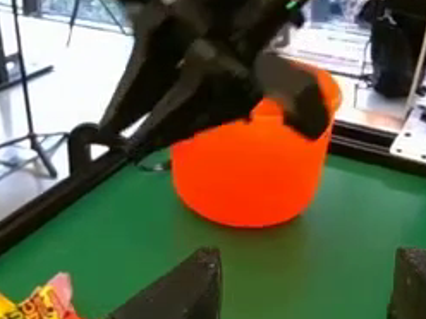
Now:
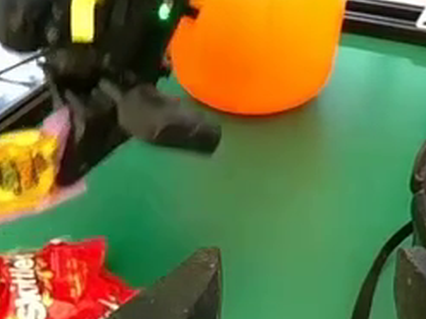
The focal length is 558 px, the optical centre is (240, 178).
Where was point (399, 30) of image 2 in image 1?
[374, 154]
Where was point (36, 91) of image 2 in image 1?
[45, 193]
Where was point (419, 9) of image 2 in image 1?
[393, 136]
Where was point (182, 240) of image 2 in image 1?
out of view
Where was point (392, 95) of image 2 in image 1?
[368, 215]
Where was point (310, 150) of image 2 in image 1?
[293, 263]
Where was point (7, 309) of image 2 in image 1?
out of view
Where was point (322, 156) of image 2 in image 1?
[304, 271]
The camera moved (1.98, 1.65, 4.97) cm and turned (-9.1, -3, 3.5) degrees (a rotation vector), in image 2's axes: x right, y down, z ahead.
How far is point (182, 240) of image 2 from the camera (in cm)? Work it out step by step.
In image 1: out of view, so can't triangulate
Depth ≈ 37.8 cm
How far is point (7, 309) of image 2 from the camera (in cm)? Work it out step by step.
In image 1: out of view, so can't triangulate
Depth ≈ 29.4 cm
